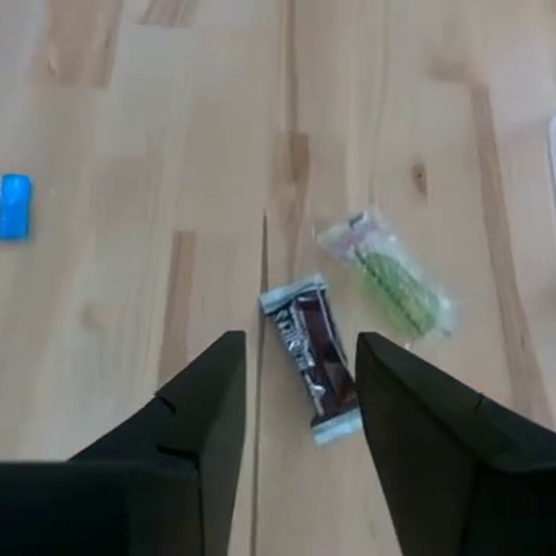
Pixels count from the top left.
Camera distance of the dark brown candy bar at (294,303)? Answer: Close to 9.0 inches.
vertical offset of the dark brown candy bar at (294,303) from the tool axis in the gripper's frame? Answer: You'd move 1.4 inches down.
